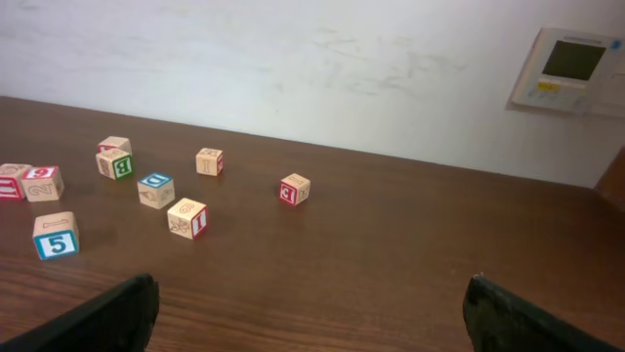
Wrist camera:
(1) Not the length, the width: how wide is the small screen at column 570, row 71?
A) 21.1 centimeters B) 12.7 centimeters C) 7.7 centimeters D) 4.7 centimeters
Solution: C)
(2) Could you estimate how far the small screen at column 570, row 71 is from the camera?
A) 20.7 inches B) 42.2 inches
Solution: A)
